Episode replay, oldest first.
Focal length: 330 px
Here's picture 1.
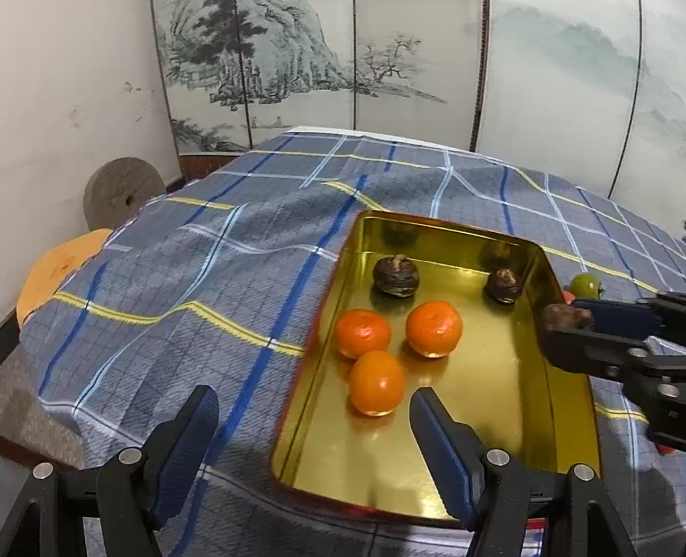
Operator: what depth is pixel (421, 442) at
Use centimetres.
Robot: 9.7 cm or so.
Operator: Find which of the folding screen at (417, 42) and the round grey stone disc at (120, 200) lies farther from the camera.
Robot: The round grey stone disc is further away.
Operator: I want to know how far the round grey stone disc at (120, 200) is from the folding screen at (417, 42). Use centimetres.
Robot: Best guess: 139.1 cm.
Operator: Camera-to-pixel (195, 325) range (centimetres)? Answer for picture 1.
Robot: Its depth is about 21.3 cm.
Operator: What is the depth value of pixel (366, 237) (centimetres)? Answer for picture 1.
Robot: Looks like 29.7 cm.
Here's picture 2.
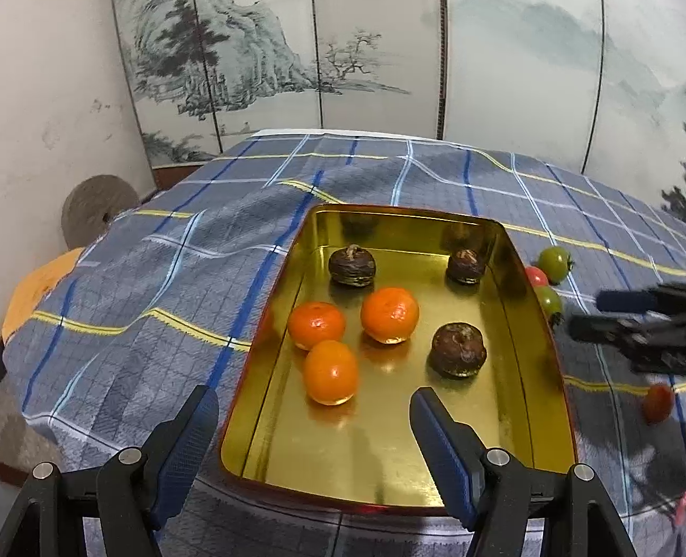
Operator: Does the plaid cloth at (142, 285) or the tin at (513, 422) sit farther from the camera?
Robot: the plaid cloth
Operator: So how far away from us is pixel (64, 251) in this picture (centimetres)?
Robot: Around 108.6 cm.
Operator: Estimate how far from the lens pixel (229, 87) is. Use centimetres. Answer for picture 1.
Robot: The camera is 120.2 cm from pixel (229, 87).
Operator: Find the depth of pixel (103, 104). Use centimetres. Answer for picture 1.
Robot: Estimated at 104.3 cm.
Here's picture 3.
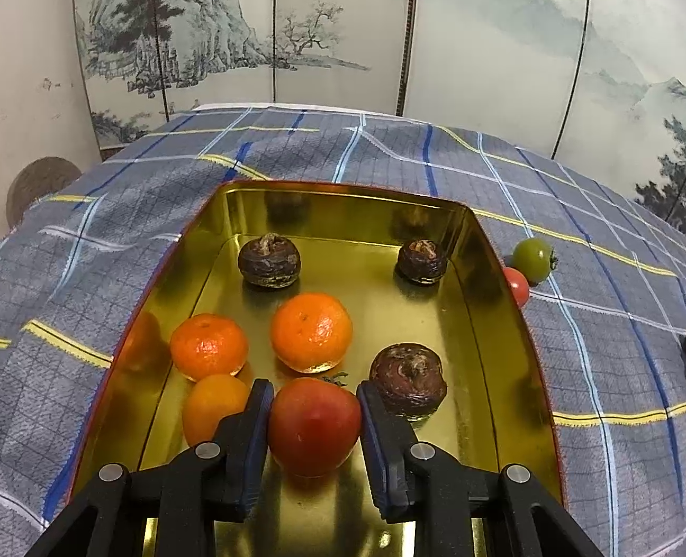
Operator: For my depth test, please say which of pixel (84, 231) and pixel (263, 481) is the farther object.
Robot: Pixel (84, 231) sits farther back.
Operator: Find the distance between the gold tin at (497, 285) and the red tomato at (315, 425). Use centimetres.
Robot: I'd say 13.0 cm.
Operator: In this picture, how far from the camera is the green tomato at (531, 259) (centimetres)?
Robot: Maybe 22.4 cm.
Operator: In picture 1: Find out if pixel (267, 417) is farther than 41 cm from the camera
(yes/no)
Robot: No
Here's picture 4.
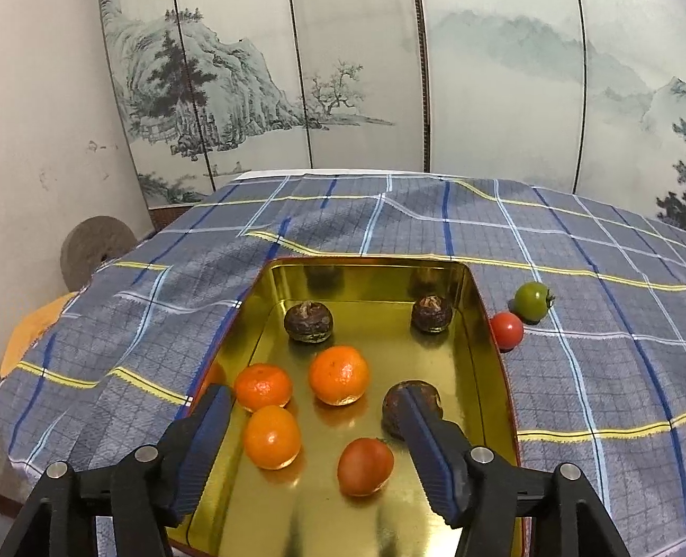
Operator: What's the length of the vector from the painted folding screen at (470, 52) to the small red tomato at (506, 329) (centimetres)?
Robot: Roughly 84.0 cm.
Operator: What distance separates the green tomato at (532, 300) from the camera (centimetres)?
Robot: It's about 25.5 cm away.
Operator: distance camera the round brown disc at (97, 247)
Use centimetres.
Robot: The depth is 122.1 cm.
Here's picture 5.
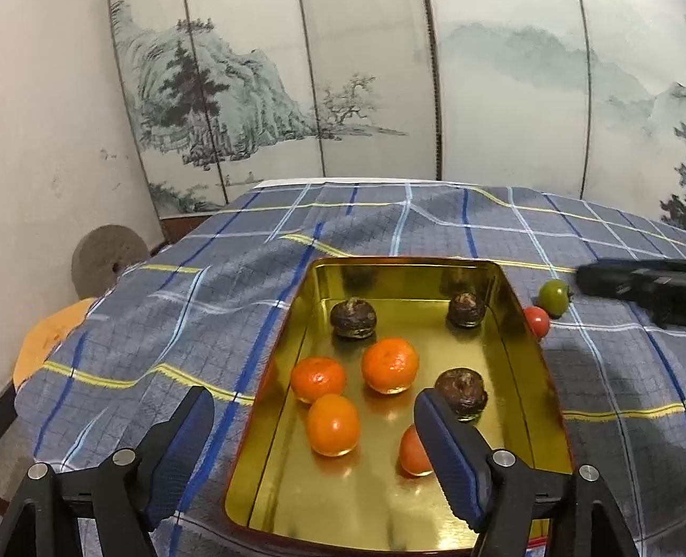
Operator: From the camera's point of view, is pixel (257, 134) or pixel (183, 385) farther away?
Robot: pixel (257, 134)
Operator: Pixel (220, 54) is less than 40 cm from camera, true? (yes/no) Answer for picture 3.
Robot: No
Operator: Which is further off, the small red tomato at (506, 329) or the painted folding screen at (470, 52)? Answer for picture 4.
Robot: Farther: the painted folding screen
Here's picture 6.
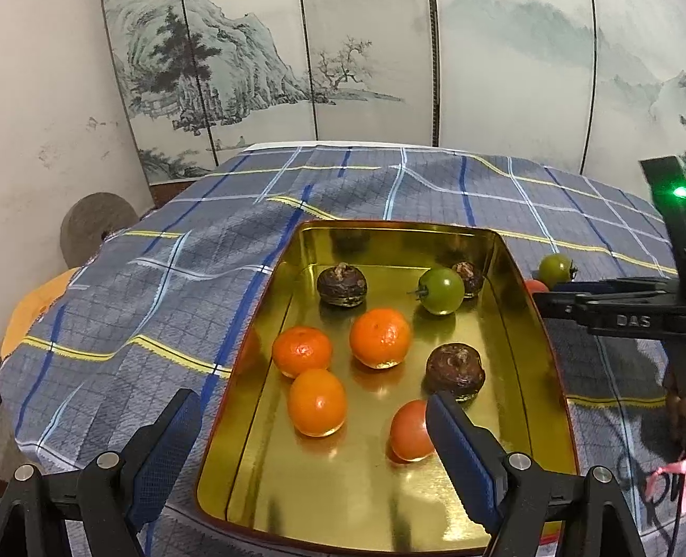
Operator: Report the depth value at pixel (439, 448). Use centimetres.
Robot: Its depth is about 9.3 cm.
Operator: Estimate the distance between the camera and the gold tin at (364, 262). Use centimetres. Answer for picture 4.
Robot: Estimated at 27.5 cm.
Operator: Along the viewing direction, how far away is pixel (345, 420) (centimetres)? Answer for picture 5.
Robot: It's roughly 17.5 cm from the lens.
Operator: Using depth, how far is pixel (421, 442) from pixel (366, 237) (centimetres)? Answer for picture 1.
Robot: The distance is about 22.0 cm.
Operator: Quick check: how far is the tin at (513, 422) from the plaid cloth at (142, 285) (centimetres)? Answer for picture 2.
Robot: Roughly 33.6 cm in a straight line.
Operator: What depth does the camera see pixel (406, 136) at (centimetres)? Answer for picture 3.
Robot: Approximately 39.6 cm.
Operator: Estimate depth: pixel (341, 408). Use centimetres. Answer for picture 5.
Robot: It's about 18.0 cm away.
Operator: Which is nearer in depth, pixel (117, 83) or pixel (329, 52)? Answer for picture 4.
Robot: Should be pixel (329, 52).
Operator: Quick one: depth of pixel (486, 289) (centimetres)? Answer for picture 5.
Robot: I'd say 28.8 cm.
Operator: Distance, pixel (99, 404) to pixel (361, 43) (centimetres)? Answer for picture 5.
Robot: They're about 113.4 cm apart.
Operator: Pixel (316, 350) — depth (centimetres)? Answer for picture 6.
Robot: 19.3 cm from the camera.
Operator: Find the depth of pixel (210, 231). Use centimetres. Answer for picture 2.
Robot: Somewhere near 31.2 cm.
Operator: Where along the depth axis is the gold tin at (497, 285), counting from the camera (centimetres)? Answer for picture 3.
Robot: The gold tin at (497, 285) sits about 16.9 cm away.
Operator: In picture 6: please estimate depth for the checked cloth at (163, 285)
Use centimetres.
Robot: It's roughly 28.3 cm from the lens.
